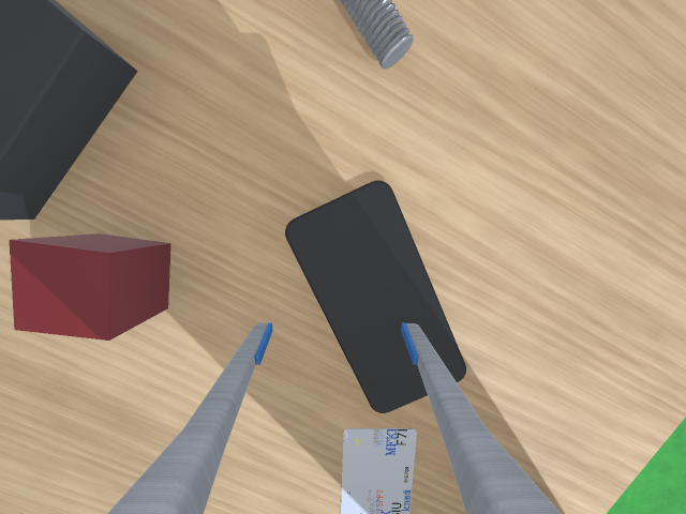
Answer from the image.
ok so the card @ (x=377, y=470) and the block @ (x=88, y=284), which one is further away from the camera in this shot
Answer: the card
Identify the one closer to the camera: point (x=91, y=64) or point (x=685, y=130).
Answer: point (x=91, y=64)
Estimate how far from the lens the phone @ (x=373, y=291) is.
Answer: about 158 mm
